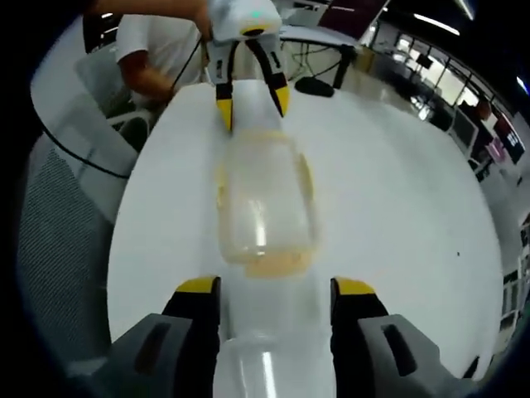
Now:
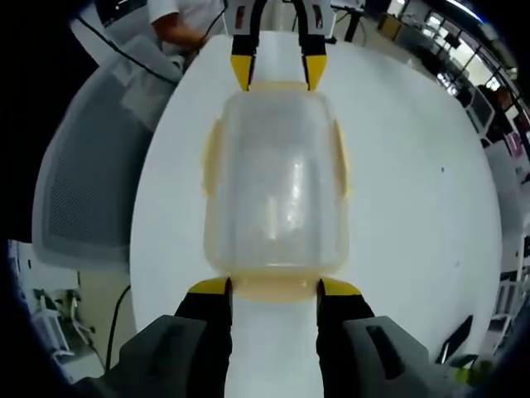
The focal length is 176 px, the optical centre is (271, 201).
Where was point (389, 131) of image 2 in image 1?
[414, 241]
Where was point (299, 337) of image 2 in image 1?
out of view
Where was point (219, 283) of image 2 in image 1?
on the gripper
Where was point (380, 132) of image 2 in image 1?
[406, 249]
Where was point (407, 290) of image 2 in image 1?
out of view
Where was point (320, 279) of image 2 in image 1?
on the gripper
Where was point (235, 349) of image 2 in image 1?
out of view
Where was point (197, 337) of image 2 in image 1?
on the gripper
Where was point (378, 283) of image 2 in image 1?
out of view
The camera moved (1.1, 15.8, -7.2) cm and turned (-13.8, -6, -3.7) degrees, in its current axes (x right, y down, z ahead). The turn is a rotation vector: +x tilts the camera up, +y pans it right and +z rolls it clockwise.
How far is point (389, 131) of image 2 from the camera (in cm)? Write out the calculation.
Match in image 1: (414, 241)
Lens distortion: too large to triangulate
Depth by eye ≈ 25.3 cm
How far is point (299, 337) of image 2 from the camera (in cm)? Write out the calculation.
Match in image 1: out of view, so can't triangulate
Depth by eye ≈ 16.9 cm
